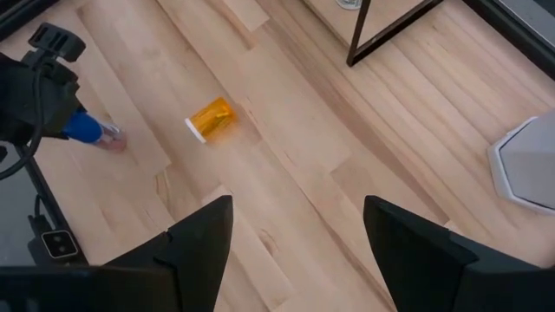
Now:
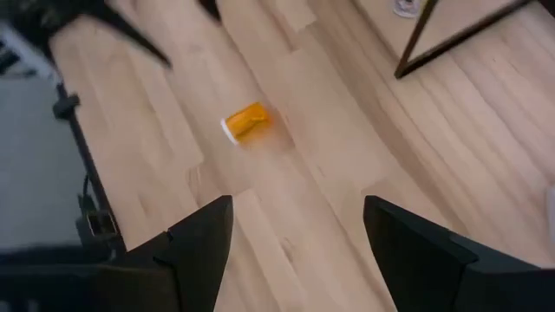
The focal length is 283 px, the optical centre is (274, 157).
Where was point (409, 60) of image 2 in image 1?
[358, 46]
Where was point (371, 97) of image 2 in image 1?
[328, 85]
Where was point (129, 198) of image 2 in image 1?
[91, 213]
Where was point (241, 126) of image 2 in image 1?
[206, 124]
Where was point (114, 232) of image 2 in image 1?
[74, 251]
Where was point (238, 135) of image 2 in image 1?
[204, 133]
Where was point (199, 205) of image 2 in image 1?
[172, 210]
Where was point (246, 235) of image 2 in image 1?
hidden
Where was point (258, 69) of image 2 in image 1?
[218, 68]
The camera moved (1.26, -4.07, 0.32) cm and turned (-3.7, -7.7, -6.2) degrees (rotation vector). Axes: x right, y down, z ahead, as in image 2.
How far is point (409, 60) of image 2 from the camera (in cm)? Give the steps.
In image 1: (358, 46)
Lens distortion: small
With the camera's turn undone = (358, 46) rotated by (3.7, 7.7, 6.2) degrees = (418, 30)
Shift in y = 30 - 60 = -30 px
Pixels from centre = 30 - 157 = -127 px
Depth = (focal length * move down - pixels from centre * move ahead) / shift = (283 * (-4.07) - (-127) * 0.32) / (-30) = (-1151.81 - (-40.64)) / (-30) = -1111.17 / (-30) = 37.0 cm
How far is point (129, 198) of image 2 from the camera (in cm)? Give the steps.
In image 1: (91, 213)
Lens distortion: small
With the camera's turn undone = (91, 213) rotated by (3.7, 7.7, 6.2) degrees = (139, 174)
Shift in y = 174 - 198 = -24 px
Pixels from centre = 174 - 157 = 17 px
Depth = (focal length * move down - pixels from centre * move ahead) / shift = (283 * (-4.07) - 17 * 0.32) / (-24) = (-1151.81 - 5.44) / (-24) = -1157.25 / (-24) = 48.2 cm
